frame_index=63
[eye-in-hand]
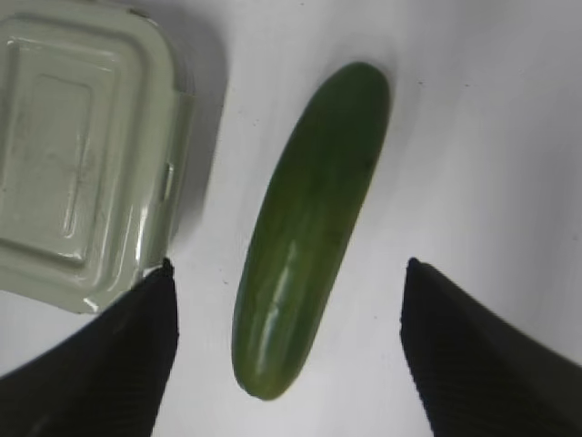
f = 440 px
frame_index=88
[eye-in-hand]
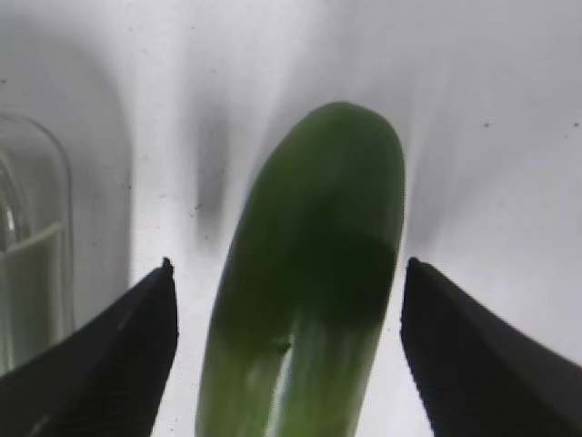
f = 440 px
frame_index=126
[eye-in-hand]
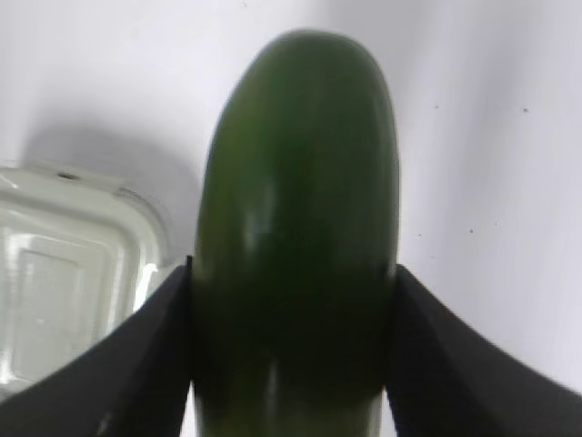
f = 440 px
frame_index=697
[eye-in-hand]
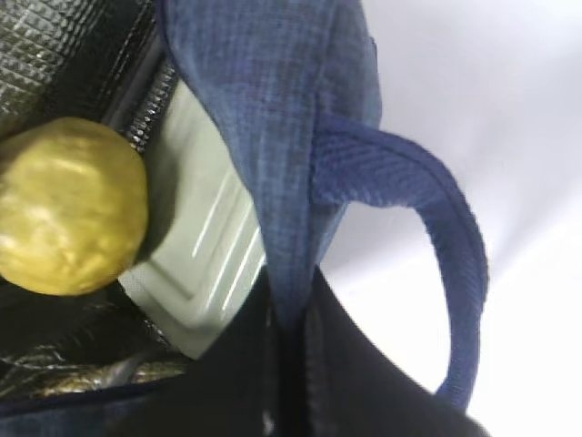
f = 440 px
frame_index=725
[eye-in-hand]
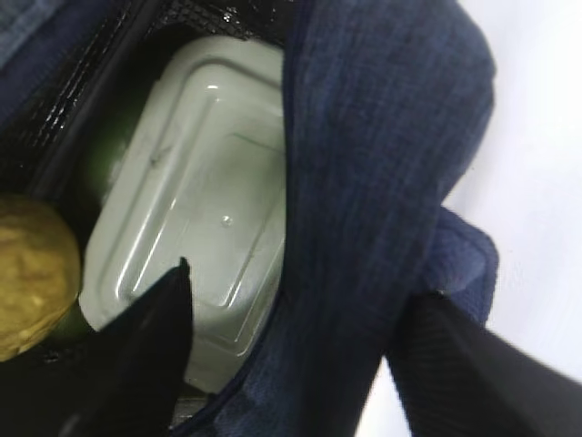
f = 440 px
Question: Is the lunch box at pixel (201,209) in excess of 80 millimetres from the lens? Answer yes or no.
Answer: Yes.

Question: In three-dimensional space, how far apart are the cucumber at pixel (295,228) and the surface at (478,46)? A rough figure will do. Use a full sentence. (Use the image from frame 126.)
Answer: The direct distance between the cucumber at pixel (295,228) and the surface at (478,46) works out to 194 millimetres.

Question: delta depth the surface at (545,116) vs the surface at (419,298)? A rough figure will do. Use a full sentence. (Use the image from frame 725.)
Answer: Depth-wise, the surface at (545,116) exceeds the surface at (419,298) by 171 millimetres.

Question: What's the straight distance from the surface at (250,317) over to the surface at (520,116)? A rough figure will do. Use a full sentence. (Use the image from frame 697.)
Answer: The real-world distance between the surface at (250,317) and the surface at (520,116) is approximately 225 millimetres.

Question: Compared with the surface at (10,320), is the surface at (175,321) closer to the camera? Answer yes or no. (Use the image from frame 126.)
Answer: Yes.

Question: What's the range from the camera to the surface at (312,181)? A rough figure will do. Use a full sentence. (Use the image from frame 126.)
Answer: The distance between the lens and the surface at (312,181) is 92 millimetres.

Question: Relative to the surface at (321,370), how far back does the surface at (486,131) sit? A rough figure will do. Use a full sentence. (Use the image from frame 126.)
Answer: The additional distance from the camera to the surface at (486,131), beyond the surface at (321,370), is 147 millimetres.

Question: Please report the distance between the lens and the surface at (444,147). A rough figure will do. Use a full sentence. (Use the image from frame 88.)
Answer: The surface at (444,147) sits 133 millimetres from the camera.

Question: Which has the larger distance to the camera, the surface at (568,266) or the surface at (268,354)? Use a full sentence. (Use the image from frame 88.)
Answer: Comparing the surface at (568,266) with the surface at (268,354), the object at greater depth is the surface at (568,266).

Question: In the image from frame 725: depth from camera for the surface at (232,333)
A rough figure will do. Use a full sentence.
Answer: The distance from the camera to the surface at (232,333) is 181 millimetres.

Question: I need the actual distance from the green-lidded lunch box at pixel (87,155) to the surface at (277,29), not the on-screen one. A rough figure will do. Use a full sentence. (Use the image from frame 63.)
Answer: The segment joining the green-lidded lunch box at pixel (87,155) and the surface at (277,29) has a length of 124 millimetres.

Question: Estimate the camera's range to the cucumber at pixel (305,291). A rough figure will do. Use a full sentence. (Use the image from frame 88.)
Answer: The distance between the lens and the cucumber at pixel (305,291) is 115 millimetres.

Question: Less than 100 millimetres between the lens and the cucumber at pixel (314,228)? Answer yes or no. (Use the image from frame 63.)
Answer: No.

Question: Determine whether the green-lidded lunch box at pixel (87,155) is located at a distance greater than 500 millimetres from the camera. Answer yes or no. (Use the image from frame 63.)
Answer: No.

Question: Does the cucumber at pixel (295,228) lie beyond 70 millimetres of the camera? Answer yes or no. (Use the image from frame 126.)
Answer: Yes.

